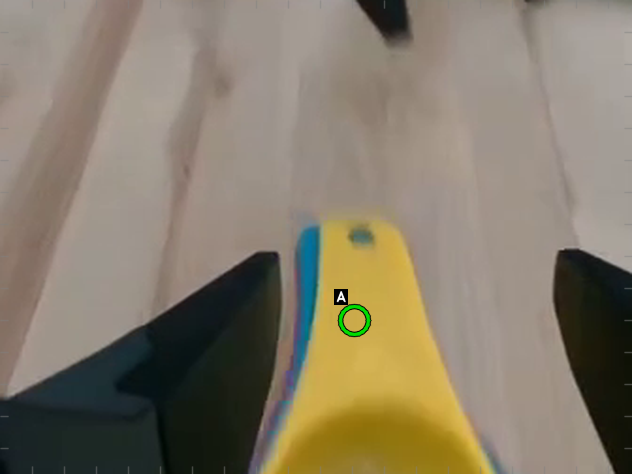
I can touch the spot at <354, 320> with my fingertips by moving 1.1 centimetres to the left, 4.9 centimetres down and 5.8 centimetres forward.
